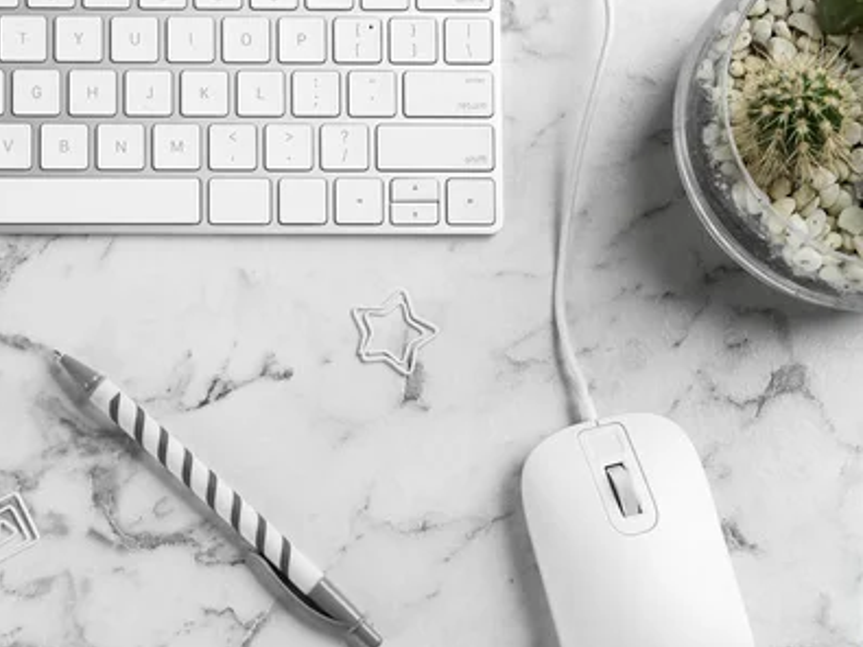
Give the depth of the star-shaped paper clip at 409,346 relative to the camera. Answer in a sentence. In camera coordinates, the star-shaped paper clip at 409,346 has a depth of 66.6 centimetres.
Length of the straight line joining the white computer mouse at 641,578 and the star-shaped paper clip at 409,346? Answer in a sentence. Taking depth into account, the white computer mouse at 641,578 and the star-shaped paper clip at 409,346 are 10.9 centimetres apart.
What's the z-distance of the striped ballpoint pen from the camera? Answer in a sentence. The image puts the striped ballpoint pen at a depth of 65.1 centimetres.
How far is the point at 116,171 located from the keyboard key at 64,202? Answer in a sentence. The 3D distance between the point at 116,171 and the keyboard key at 64,202 comes to 2.0 centimetres.
